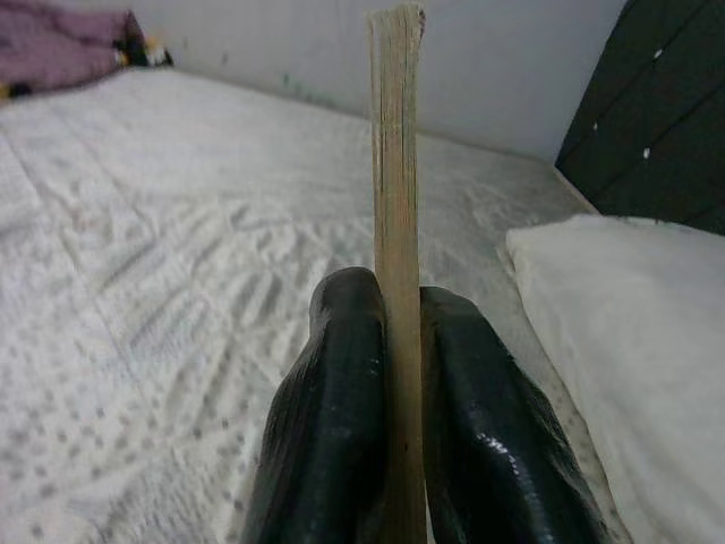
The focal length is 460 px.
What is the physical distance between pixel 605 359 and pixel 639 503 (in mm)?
133

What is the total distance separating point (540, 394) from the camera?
0.067 metres

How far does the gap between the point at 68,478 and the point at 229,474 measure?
0.335 ft

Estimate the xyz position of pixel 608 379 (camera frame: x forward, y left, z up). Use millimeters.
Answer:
(427, -226, -101)

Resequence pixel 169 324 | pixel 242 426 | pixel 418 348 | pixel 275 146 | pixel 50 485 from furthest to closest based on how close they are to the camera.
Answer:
pixel 275 146, pixel 169 324, pixel 242 426, pixel 50 485, pixel 418 348

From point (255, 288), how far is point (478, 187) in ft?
2.253

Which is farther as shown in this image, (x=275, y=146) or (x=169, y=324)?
(x=275, y=146)

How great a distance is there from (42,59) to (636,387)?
4.181ft

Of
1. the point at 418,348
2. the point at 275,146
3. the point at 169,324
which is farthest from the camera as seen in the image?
the point at 275,146

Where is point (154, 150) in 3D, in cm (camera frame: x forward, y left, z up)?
(81.0, 37.1, 21.2)

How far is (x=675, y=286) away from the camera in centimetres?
45.9

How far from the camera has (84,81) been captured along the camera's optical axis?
40.93 inches

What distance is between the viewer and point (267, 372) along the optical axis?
0.423 metres

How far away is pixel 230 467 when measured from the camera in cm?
33.6

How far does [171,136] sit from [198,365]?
2.065 feet

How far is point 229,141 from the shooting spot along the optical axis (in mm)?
935

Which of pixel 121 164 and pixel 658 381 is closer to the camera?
pixel 658 381

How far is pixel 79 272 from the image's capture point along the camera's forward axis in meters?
0.484

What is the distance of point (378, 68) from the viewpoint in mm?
102

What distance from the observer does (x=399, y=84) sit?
0.099 m

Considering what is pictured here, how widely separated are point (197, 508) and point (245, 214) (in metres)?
0.451

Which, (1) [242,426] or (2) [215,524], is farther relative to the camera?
(1) [242,426]

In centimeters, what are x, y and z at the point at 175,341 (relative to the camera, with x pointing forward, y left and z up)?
(43.0, 17.8, -6.6)
